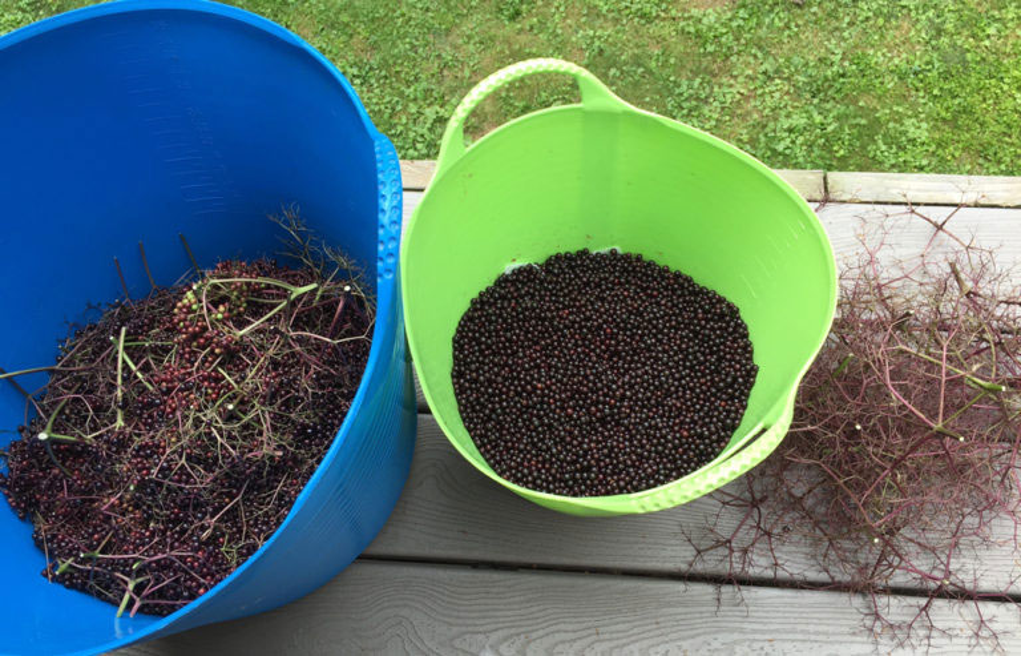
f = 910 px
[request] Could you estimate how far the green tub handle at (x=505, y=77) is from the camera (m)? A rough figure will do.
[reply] 0.57 m
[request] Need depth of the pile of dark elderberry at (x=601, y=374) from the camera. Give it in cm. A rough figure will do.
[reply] 70 cm
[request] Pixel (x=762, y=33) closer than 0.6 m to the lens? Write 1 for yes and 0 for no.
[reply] 0
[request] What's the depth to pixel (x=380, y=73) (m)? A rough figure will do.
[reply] 1.00 m
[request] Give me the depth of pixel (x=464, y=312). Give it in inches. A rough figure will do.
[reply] 29 in
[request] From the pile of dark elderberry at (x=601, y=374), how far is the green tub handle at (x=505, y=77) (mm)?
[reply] 241 mm
